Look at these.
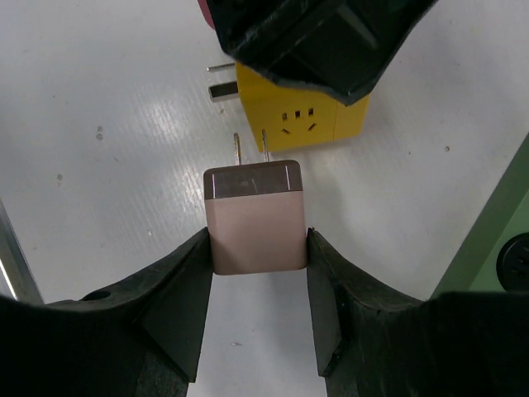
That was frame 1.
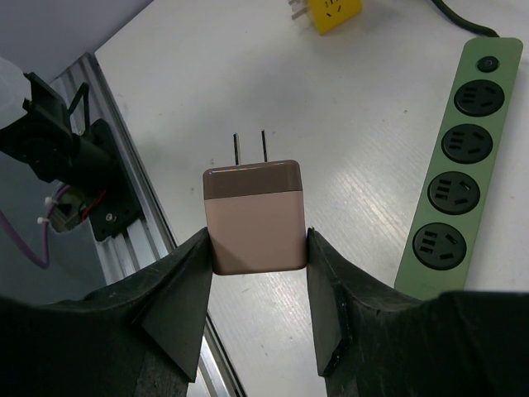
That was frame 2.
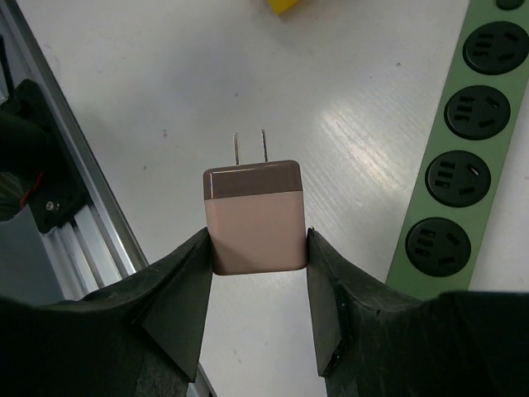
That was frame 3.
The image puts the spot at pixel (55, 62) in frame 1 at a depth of 8.6 inches.
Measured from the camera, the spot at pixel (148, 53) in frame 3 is 14.0 inches away.
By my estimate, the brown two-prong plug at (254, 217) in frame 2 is 5.2 inches from the camera.
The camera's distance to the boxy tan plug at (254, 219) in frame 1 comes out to 5.2 inches.
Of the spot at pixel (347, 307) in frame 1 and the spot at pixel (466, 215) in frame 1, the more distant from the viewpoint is the spot at pixel (466, 215) in frame 1.
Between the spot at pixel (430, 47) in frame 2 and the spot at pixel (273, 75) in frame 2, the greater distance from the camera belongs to the spot at pixel (273, 75) in frame 2.
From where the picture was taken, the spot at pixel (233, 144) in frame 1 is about 8.2 inches away.
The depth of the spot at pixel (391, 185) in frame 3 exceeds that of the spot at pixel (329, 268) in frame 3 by 5.8 inches.
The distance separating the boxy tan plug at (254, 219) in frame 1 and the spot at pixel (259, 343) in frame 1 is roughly 4.4 inches.
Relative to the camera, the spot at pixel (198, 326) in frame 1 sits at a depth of 4.6 inches.
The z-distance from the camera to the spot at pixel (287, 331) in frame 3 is 10.0 inches.
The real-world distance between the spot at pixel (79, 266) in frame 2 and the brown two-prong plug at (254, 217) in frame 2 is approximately 15.0 inches.
